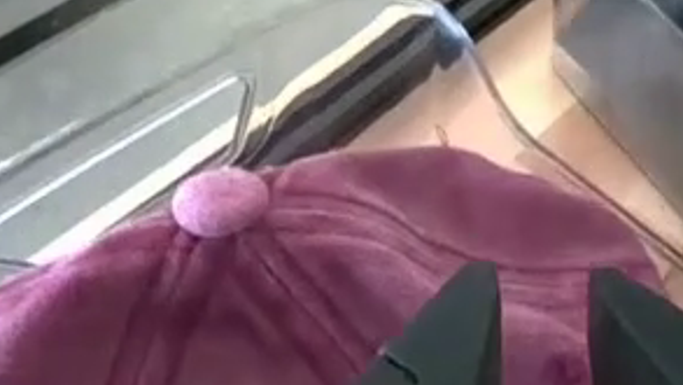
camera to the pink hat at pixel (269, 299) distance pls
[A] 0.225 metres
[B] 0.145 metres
B
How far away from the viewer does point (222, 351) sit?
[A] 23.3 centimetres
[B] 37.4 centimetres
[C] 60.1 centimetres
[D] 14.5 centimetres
D
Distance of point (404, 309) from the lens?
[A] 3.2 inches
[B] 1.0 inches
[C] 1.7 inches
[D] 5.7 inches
D
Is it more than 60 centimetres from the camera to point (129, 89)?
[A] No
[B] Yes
B
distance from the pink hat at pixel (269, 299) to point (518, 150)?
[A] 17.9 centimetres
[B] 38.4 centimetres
A
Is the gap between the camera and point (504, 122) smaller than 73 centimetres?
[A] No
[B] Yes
B
